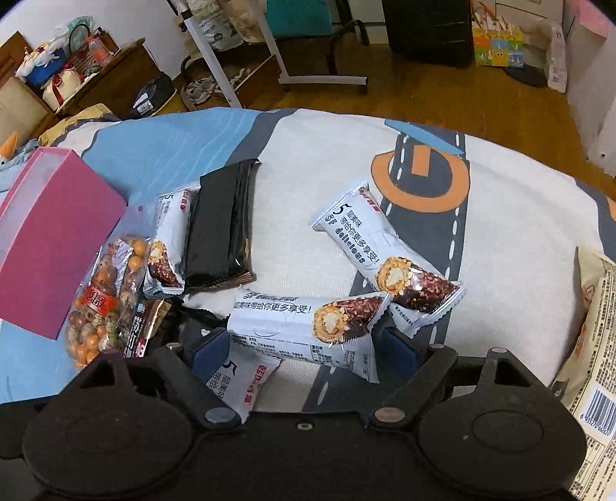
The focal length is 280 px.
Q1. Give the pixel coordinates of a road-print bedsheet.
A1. (316, 162)

